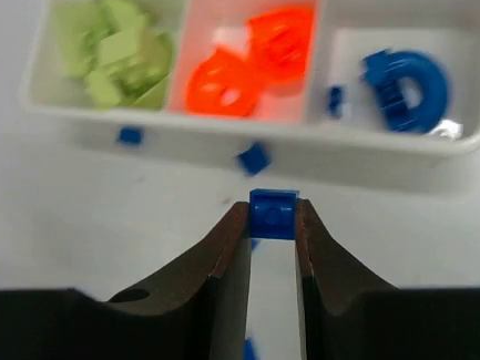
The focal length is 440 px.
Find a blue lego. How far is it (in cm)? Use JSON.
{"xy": [273, 206], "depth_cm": 13.6}
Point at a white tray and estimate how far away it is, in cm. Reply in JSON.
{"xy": [431, 0], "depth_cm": 23.4}
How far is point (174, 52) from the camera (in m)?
0.288
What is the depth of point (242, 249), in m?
0.106
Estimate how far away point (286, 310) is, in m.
0.258
